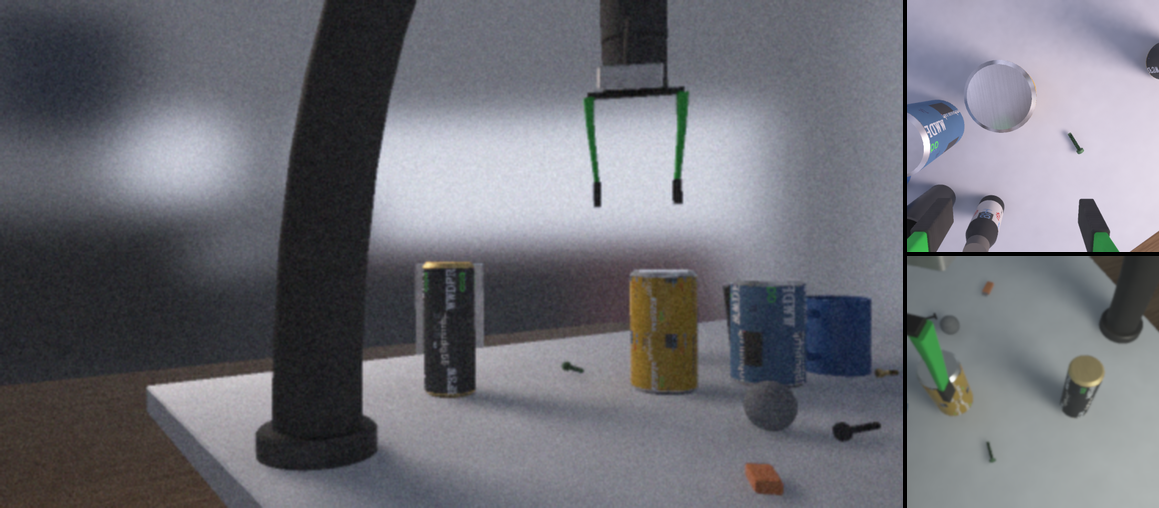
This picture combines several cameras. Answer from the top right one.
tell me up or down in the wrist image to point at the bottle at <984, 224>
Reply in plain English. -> Down, as the camera sees it.
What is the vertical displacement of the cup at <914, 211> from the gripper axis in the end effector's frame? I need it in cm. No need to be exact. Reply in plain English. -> I'd say 8 cm down.
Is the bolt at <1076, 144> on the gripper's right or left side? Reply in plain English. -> Hmm, right.
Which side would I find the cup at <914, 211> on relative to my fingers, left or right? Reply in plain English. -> Left, judging by the image.
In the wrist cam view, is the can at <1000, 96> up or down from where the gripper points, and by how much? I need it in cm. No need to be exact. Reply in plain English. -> Roughly 7 cm up.
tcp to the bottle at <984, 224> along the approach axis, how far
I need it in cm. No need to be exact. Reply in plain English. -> About 12 cm along the axis.
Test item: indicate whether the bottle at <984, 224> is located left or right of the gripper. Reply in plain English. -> Left for the bottle at <984, 224>.
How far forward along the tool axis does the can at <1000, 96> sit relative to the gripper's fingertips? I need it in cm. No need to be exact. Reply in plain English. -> Approx. 7 cm.
